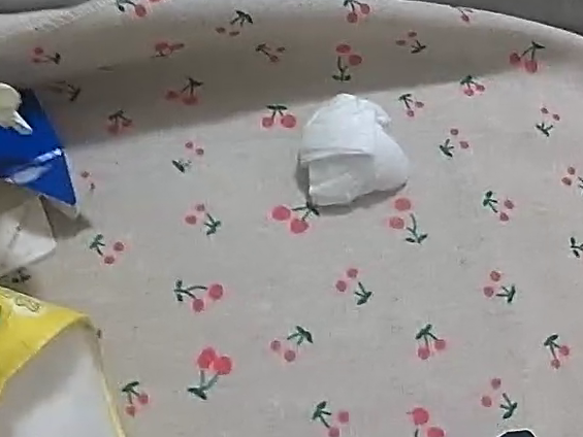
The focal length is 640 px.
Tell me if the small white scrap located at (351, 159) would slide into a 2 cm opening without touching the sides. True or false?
false
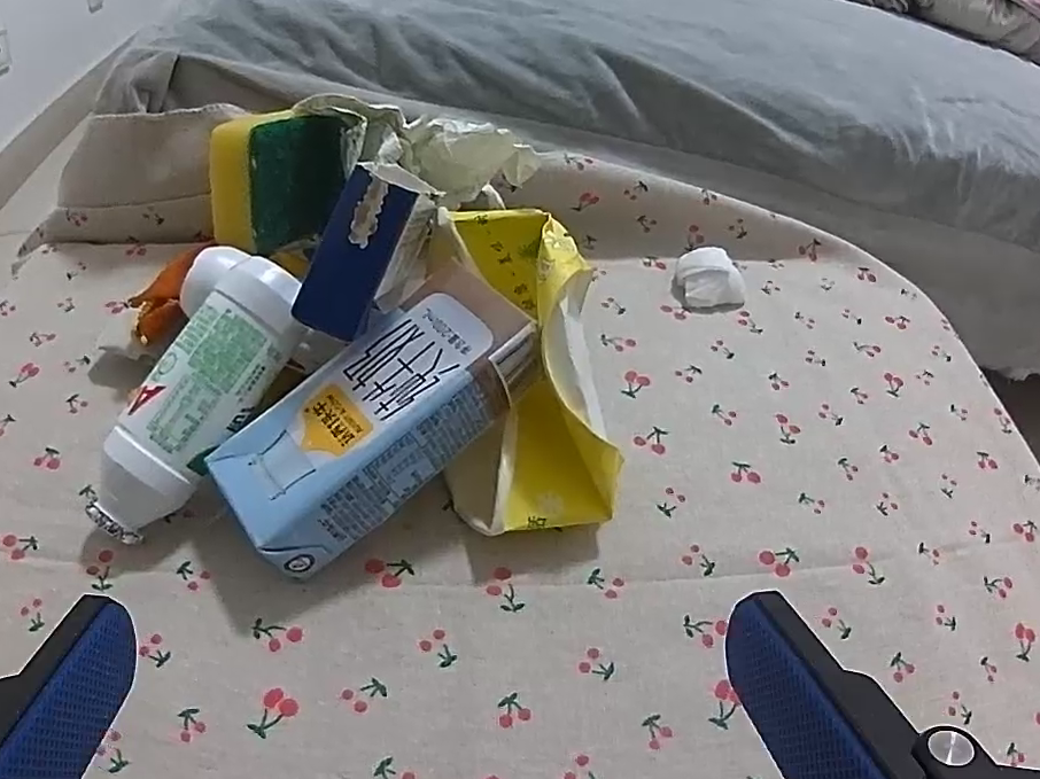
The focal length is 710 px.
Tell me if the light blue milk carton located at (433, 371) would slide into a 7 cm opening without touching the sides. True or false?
true
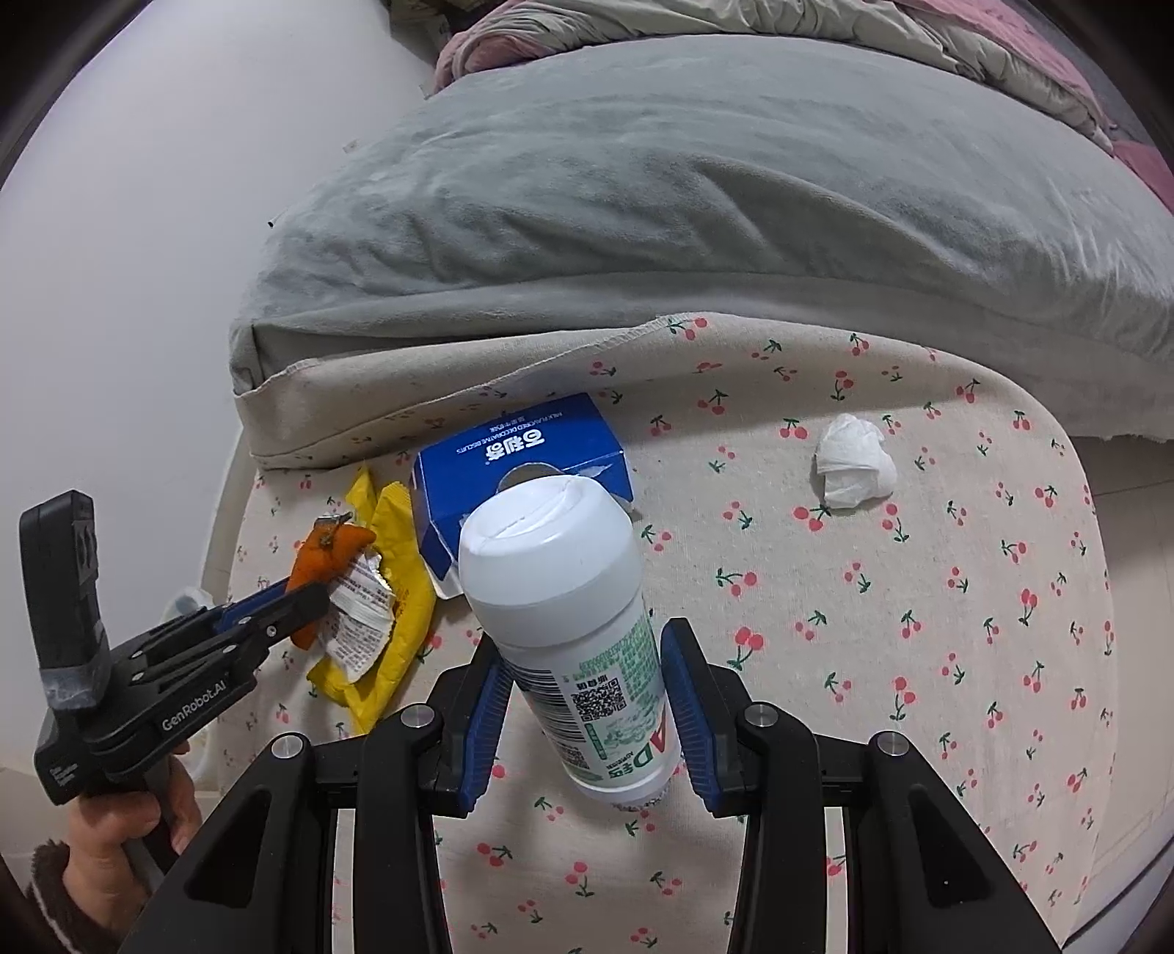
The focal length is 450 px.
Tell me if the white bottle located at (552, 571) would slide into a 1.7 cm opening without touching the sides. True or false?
false
